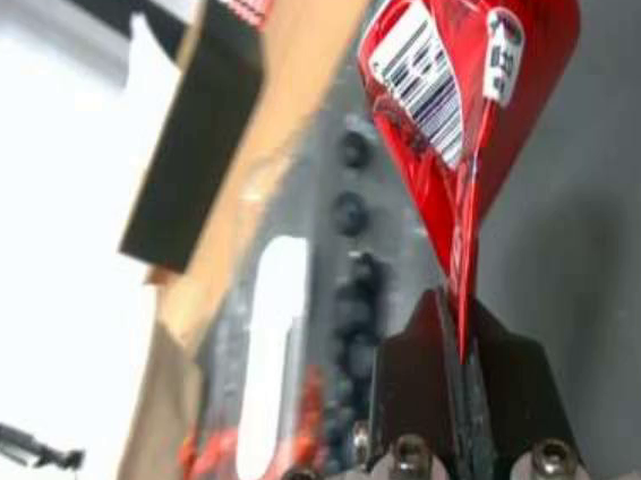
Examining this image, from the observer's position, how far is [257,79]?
592 millimetres

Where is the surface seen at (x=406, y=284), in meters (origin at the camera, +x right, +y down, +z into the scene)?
(0.042, 0.016, 0.260)

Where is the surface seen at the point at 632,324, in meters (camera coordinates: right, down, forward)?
(0.097, 0.019, 0.157)

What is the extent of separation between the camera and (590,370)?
0.546 feet

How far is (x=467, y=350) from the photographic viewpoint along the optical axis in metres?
0.11

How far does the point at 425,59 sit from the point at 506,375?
0.06 metres

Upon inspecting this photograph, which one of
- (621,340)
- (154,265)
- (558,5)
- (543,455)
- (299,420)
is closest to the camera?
(543,455)

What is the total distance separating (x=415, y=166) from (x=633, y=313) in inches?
3.27

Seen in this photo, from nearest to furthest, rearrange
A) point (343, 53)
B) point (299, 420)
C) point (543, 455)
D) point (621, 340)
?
point (543, 455) → point (621, 340) → point (299, 420) → point (343, 53)

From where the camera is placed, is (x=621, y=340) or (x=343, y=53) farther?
(x=343, y=53)

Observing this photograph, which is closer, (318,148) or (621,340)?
(621,340)

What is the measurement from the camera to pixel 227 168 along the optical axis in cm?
63.0

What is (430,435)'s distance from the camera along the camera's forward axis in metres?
0.10

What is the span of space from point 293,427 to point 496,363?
0.671ft

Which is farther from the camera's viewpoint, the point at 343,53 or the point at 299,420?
the point at 343,53

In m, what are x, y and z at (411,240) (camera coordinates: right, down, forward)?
(0.045, 0.000, 0.264)

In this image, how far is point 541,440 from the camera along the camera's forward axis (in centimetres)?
8.8

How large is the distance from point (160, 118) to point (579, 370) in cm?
54.4

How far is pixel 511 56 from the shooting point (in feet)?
0.39

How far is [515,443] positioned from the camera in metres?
0.09

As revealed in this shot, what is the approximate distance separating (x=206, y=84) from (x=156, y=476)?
296 millimetres

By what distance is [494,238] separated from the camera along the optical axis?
8.70 inches

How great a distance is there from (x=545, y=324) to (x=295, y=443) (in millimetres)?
153
